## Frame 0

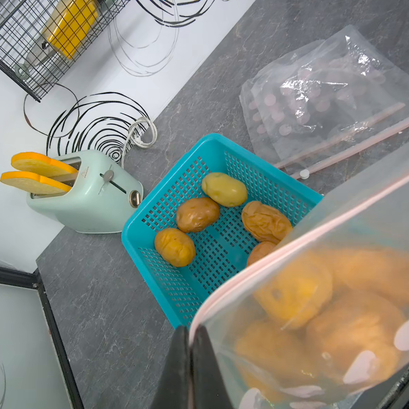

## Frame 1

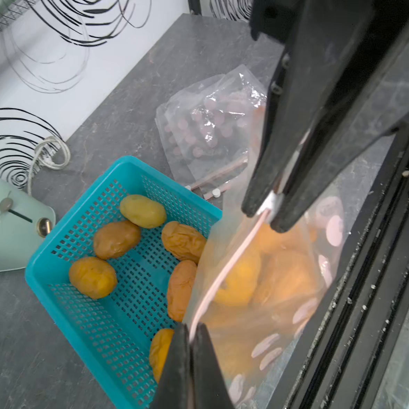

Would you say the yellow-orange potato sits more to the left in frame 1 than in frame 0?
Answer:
yes
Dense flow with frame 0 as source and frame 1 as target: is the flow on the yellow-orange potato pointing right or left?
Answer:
left
